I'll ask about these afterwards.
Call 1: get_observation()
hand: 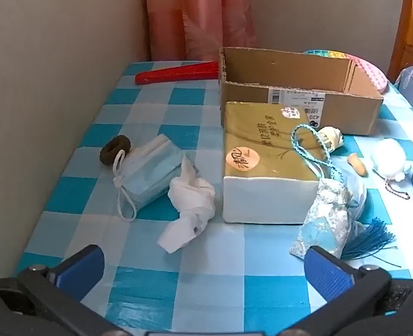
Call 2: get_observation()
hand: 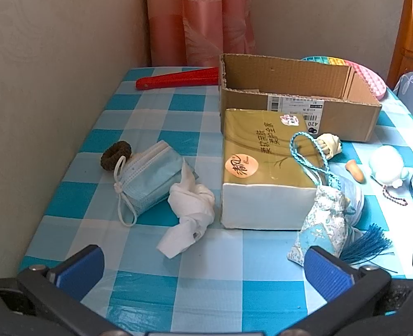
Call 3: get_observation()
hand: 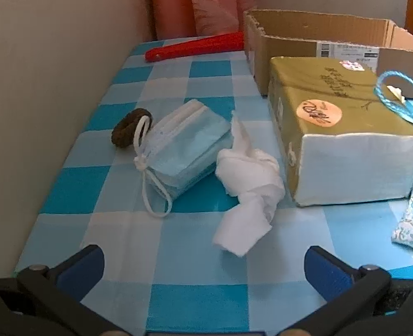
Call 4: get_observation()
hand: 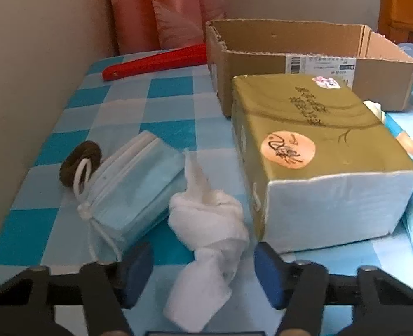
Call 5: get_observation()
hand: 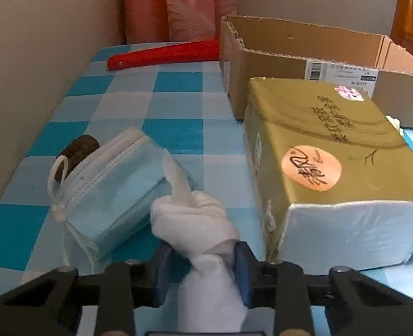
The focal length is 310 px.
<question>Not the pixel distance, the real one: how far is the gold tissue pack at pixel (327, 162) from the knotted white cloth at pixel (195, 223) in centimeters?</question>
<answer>7.2 centimetres</answer>
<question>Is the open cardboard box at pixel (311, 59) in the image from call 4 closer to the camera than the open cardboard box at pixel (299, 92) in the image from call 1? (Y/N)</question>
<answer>Y</answer>
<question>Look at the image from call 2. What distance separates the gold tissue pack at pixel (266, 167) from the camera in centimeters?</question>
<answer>27.8 centimetres</answer>
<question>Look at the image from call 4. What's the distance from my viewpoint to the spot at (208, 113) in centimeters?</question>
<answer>31.7 centimetres</answer>
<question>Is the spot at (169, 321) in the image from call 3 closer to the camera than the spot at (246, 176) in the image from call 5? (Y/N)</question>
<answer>Y</answer>
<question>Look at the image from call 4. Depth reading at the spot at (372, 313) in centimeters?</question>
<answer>6.1 centimetres</answer>
